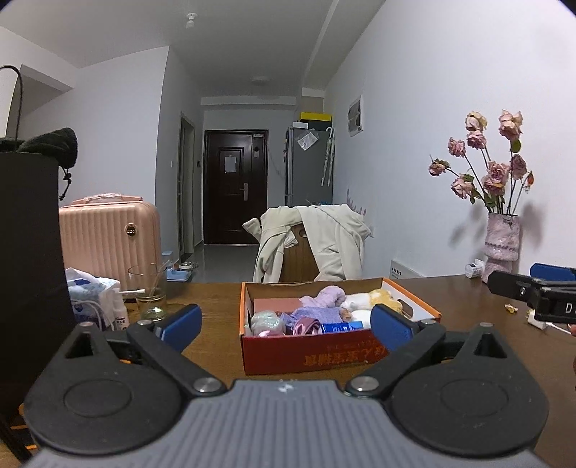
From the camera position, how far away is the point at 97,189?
95.04 inches

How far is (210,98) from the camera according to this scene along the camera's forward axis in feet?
13.404

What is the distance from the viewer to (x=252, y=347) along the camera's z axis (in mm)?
344

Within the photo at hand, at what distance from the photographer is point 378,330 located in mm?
127

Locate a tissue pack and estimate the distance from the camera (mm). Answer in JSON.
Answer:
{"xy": [94, 293], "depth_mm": 418}

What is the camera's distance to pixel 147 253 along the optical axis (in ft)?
1.837

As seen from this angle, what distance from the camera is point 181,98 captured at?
3.036 metres

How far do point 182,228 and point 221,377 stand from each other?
3841 millimetres

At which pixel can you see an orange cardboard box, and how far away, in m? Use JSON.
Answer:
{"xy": [317, 355], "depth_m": 0.360}

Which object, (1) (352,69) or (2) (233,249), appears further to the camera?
(2) (233,249)

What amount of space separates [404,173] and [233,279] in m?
2.217

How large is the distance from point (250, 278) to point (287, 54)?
2.747m

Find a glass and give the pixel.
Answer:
[148,295]

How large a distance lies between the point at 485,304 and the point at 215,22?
295.2 centimetres

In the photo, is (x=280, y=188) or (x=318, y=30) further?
(x=280, y=188)

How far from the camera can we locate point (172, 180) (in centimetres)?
309.2

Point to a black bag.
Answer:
(29, 266)

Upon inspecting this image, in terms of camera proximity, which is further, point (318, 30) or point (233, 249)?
point (233, 249)

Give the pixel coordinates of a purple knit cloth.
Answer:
(317, 313)

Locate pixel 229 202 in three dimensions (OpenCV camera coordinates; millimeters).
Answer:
(-1036, -673, 4736)

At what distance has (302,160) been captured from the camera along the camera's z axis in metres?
3.090

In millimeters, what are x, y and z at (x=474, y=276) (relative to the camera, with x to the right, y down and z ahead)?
(663, 128, 782)
